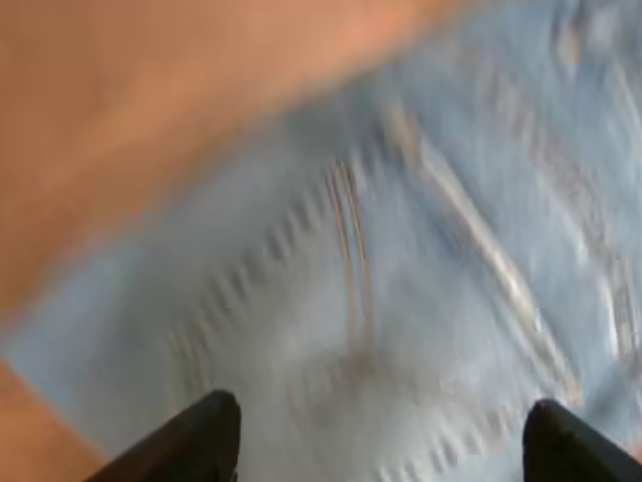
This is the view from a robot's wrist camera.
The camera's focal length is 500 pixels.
(1) How far does the spot at (107, 180) lie from the point of view of this shot? Reply in plain English.
Solution: The range from the camera to the spot at (107, 180) is 228 mm.
(2) Tell me how far into the scene the spot at (284, 282) sits, measured from the camera. Reply in plain English.
Solution: In camera coordinates, the spot at (284, 282) has a depth of 234 mm.
(3) From this vantage point, how far off is the spot at (145, 154)? Reply in plain English.
Solution: The spot at (145, 154) lies at roughly 227 mm from the camera.
(4) Along the viewing direction, how far away is the spot at (301, 411)? Reply in plain English.
Solution: Relative to the camera, the spot at (301, 411) sits at a depth of 239 mm.
(5) What distance is the spot at (604, 386) from the camera at? Reply in plain English.
Solution: The estimated depth of the spot at (604, 386) from the camera is 245 mm.
